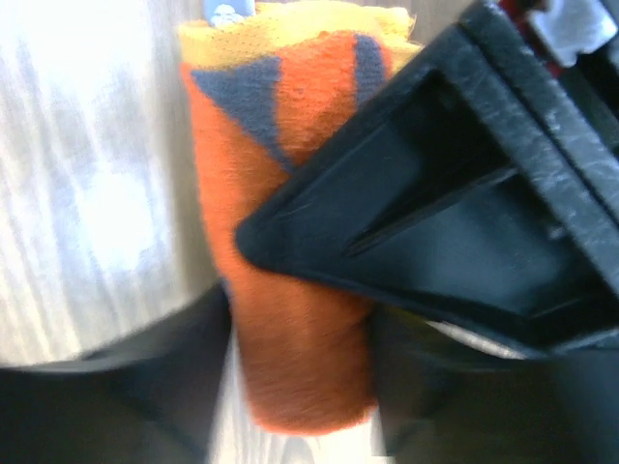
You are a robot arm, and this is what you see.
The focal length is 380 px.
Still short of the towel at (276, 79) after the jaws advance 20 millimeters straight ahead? no
